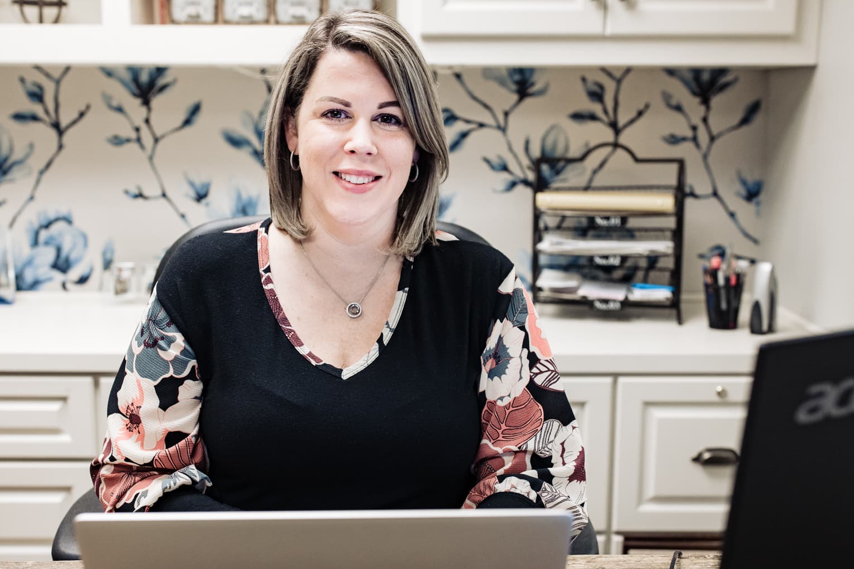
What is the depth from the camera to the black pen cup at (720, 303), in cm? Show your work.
Edges: (716, 270), (716, 328)
Real span parallel to the image plane ≈ 13.6 cm
Apparent span = 328 - 270 = 58 px
Focal length ≈ 890 px
Distance = focal length · real span / apparent span = 890 · 13.6 / 58 = 208.7 cm
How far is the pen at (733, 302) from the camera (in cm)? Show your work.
Edges: (732, 268), (732, 329)
Real span parallel to the image plane ≈ 14.0 cm
Apparent span = 329 - 268 = 61 px
Distance = focal length · real span / apparent span = 890 · 14.0 / 61 = 204.3 cm
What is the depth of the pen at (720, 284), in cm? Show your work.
Edges: (716, 254), (720, 310)
Real span parallel to the image plane ≈ 13.0 cm
Apparent span = √((720 - 716)² + (310 - 254)²) = 56 px
Distance = focal length · real span / apparent span = 890 · 13.0 / 56 = 206.6 cm
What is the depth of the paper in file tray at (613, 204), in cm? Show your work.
Edges: (535, 202), (674, 202)
Real span parallel to the image plane ≈ 33.5 cm
Apparent span = 674 - 535 = 139 px
Distance = focal length · real span / apparent span = 890 · 33.5 / 139 = 214.5 cm
